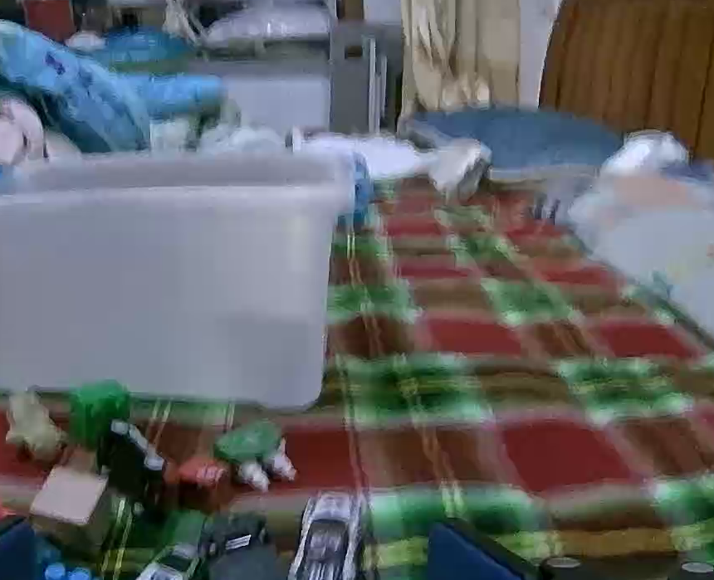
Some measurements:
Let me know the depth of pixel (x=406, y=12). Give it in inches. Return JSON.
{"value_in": 79.5}

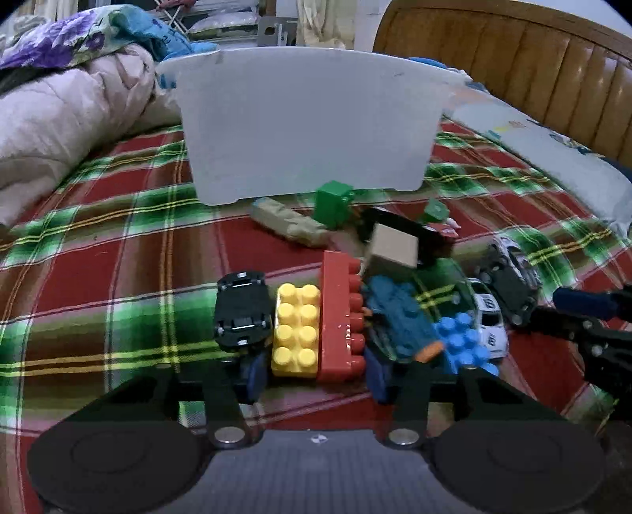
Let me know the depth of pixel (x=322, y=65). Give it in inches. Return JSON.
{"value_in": 7.0}

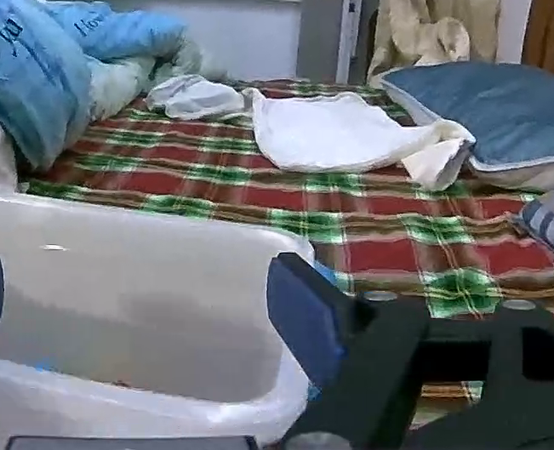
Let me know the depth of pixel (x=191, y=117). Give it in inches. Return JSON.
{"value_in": 47.0}

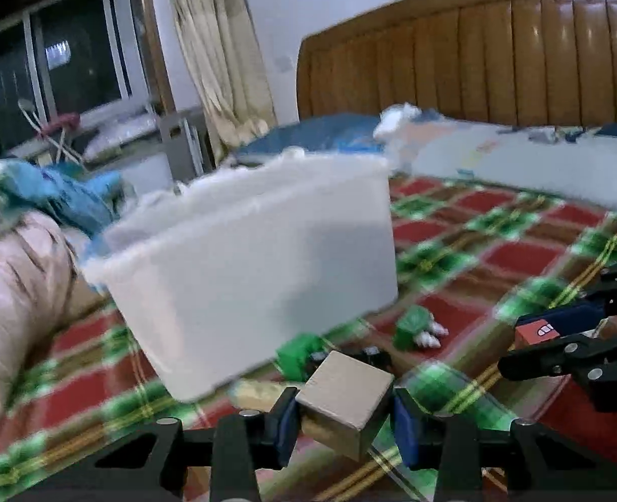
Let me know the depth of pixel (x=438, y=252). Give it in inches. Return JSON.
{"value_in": 17.1}

